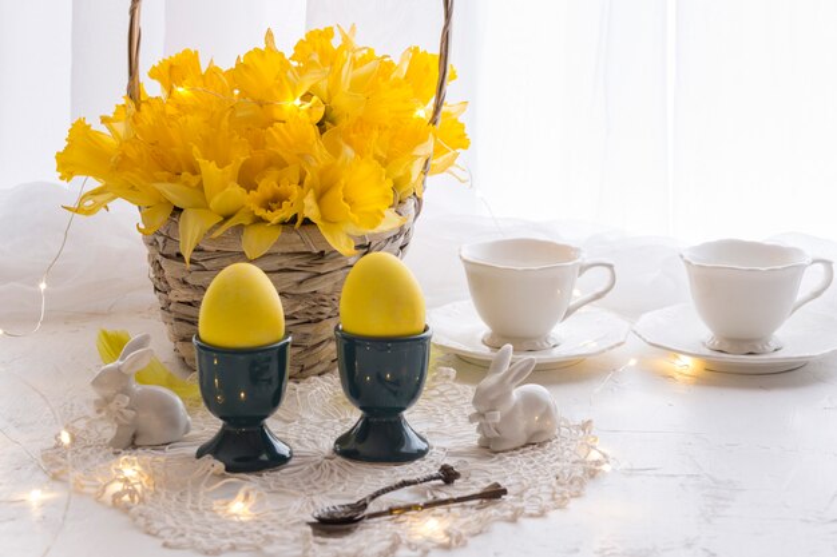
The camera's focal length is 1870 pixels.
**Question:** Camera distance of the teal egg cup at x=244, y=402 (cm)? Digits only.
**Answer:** 99

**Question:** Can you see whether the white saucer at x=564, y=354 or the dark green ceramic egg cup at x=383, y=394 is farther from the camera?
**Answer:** white saucer

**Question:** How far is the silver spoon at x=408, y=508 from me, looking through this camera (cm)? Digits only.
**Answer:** 96

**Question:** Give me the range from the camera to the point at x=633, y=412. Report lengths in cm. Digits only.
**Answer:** 112

